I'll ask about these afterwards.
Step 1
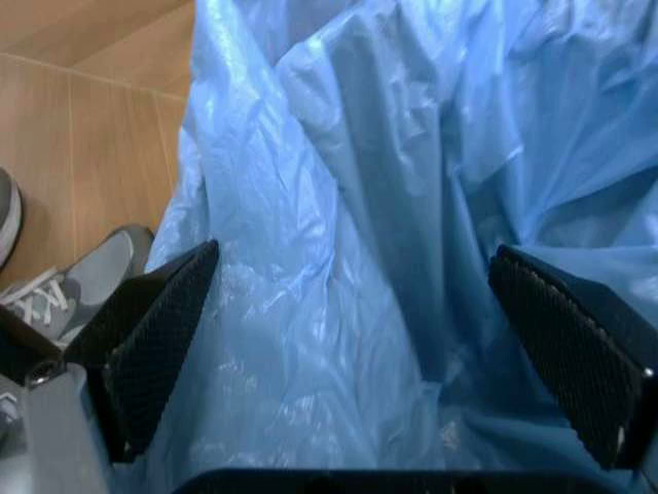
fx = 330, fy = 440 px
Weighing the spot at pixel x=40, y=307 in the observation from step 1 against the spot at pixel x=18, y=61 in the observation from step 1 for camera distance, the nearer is the spot at pixel x=40, y=307 in the observation from step 1.
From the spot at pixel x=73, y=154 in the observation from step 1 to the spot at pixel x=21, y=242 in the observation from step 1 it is 11.6 cm.
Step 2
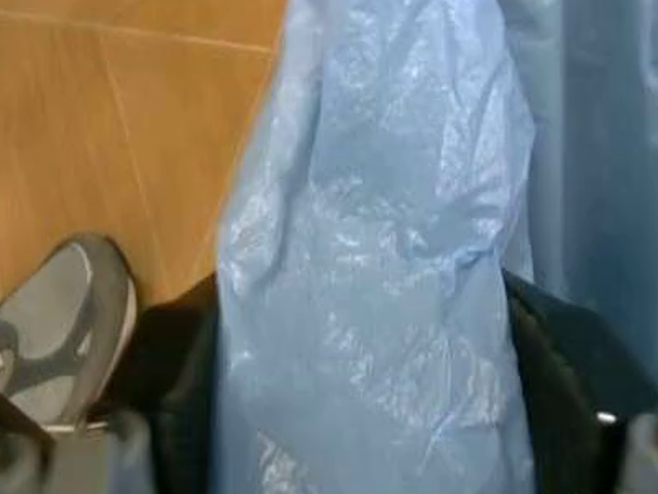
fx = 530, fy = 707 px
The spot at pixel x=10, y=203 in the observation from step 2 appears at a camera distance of 47.7 cm.
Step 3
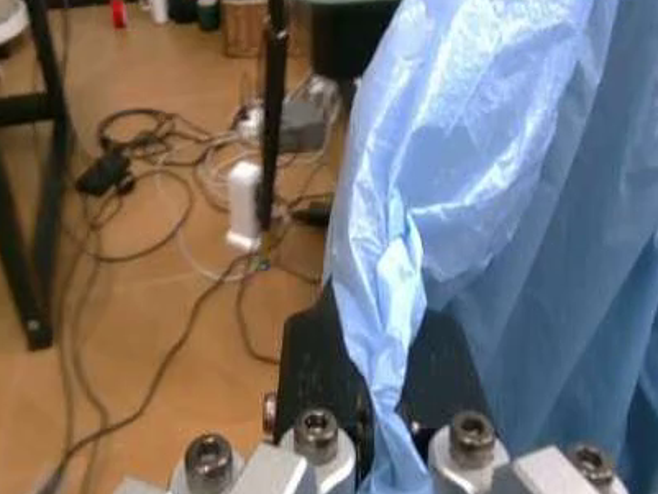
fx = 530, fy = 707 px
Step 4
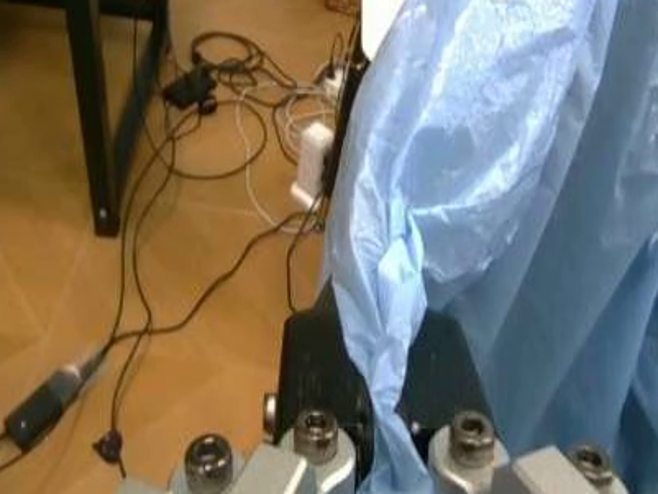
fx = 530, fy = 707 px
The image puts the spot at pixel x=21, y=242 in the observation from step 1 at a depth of 45.3 cm.
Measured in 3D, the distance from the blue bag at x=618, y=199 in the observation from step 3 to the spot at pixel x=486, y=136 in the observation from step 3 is 6.0 cm.
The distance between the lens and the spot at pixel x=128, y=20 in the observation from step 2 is 52.8 cm.
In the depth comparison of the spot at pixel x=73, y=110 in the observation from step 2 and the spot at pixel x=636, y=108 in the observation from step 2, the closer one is the spot at pixel x=636, y=108 in the observation from step 2.
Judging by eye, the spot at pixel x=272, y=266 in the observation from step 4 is 133.4 cm from the camera.
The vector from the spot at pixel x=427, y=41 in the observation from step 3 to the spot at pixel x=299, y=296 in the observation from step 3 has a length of 120.0 cm.
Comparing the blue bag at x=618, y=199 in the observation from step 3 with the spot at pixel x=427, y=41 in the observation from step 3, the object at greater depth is the blue bag at x=618, y=199 in the observation from step 3.
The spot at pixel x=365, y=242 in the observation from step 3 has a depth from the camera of 10.5 cm.
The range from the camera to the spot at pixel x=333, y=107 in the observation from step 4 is 178.6 cm.
